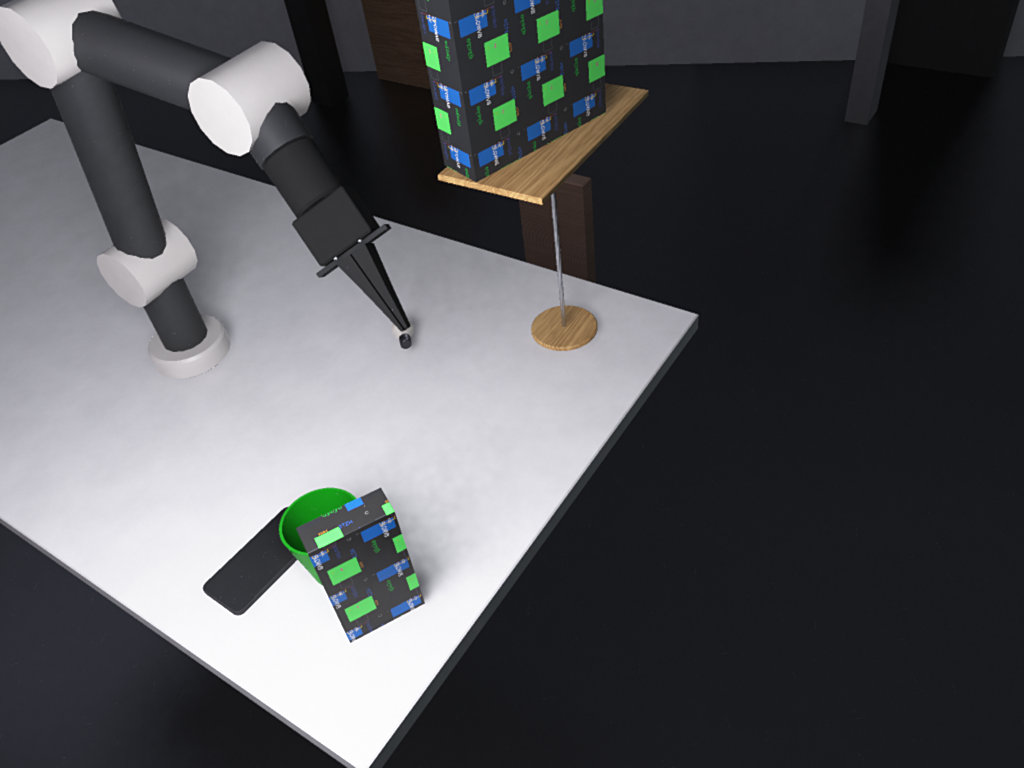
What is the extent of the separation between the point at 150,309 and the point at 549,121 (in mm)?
623

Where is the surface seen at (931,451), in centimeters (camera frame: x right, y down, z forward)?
(105.6, 17.0, 214.2)

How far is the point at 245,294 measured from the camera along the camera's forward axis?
1394mm

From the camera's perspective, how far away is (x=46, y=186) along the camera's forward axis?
173.6 cm

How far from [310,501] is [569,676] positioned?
3.420 ft

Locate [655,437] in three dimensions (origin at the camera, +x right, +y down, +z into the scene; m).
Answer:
(0.383, 0.143, 2.272)

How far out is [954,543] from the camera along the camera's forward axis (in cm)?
194.7

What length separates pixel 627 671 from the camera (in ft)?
5.939

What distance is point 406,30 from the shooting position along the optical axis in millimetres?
3786

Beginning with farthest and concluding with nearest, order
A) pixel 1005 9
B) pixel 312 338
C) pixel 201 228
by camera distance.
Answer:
pixel 1005 9 > pixel 201 228 > pixel 312 338

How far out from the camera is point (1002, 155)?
3053 millimetres

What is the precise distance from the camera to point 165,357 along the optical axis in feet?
4.078

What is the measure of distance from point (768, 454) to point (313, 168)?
5.265ft

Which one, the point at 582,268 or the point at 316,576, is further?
the point at 582,268

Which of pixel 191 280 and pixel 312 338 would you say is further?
pixel 191 280

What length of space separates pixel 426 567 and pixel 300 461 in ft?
0.826

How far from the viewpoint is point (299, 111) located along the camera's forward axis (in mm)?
946
